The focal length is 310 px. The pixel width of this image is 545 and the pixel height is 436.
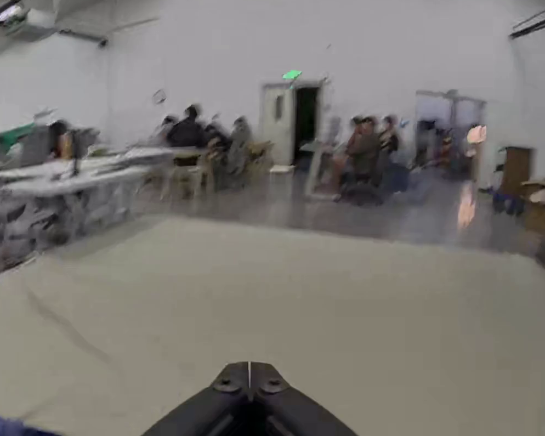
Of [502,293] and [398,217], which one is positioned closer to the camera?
[502,293]

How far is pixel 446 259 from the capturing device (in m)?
1.071

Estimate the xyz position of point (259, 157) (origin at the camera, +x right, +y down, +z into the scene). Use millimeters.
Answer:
(-241, -1179, 5960)

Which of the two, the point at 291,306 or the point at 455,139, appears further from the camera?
the point at 455,139

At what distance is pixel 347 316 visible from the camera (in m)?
0.713

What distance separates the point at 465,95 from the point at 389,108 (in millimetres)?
1853

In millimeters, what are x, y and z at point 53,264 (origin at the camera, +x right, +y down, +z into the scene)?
(-745, 155, 881)

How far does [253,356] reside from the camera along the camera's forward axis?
0.563 m

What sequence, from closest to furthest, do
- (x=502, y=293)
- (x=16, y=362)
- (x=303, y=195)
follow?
(x=16, y=362) → (x=502, y=293) → (x=303, y=195)

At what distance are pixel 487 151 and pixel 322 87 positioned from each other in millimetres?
4038

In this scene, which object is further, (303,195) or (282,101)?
(282,101)

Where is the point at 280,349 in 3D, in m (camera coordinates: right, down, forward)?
(0.020, 0.262, 0.586)

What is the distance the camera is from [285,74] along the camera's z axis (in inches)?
259.06

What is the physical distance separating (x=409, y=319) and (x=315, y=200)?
3816 millimetres

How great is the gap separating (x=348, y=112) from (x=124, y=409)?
22.741 ft

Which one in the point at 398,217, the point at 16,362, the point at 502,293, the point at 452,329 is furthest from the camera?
the point at 398,217

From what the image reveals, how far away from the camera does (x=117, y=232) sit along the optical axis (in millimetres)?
1248

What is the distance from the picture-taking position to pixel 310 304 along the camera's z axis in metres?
0.764

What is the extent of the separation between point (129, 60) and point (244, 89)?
3491 millimetres

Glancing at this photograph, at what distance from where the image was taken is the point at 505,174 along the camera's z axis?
172.64 inches

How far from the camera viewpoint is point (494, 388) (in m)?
0.442

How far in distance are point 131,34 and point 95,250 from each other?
8507 millimetres

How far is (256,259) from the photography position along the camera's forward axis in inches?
40.93
